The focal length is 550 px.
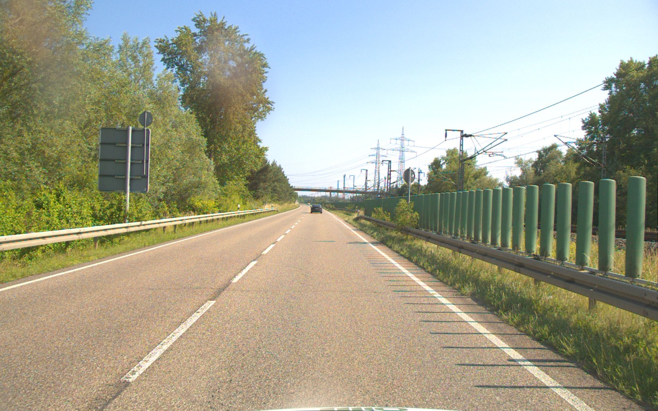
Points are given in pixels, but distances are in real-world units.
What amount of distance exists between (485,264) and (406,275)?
1964mm

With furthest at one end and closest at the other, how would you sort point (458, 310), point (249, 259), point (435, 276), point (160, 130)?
point (160, 130) > point (249, 259) > point (435, 276) > point (458, 310)

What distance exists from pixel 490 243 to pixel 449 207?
4353mm

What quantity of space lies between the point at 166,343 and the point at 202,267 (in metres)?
7.27

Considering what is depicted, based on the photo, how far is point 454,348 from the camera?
6.05m

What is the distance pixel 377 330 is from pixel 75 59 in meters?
16.1

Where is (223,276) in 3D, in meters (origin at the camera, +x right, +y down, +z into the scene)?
(-2.30, 1.48, 11.49)

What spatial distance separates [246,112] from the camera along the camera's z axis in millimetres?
67984

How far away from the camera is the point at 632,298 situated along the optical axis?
6.36 metres

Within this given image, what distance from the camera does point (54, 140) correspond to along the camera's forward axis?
19270mm

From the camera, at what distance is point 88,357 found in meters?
5.42

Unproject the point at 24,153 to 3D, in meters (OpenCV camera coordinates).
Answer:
(-11.99, -1.78, 21.44)

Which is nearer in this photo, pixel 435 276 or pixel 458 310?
pixel 458 310

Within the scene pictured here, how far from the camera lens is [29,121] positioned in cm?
2121

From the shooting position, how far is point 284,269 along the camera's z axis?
12.9 meters

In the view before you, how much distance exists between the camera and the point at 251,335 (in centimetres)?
651

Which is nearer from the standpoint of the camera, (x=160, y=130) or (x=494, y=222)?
(x=494, y=222)

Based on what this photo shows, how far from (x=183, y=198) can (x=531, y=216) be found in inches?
1703

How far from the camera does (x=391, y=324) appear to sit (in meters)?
7.19

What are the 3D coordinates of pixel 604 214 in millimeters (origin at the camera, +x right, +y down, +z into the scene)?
(3688, 155, 7547)

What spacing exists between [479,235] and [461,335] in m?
7.19

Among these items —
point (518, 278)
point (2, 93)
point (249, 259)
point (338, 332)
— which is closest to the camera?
point (338, 332)

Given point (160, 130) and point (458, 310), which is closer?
point (458, 310)
